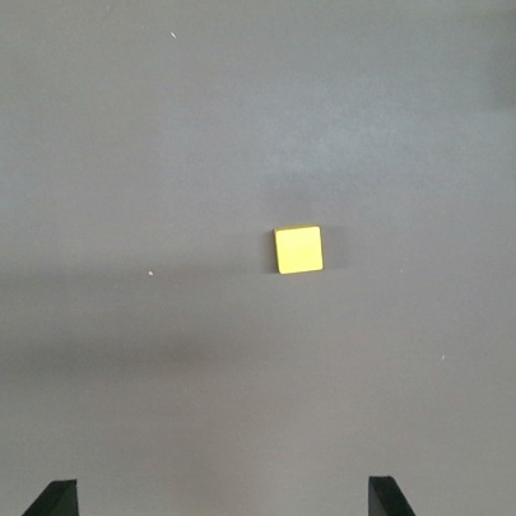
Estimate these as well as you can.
Along the viewing direction, how far away is the yellow block? Report lengths in centimeters. 56 cm.
Hey, how wide's the yellow block? Report lengths in centimeters. 5 cm.
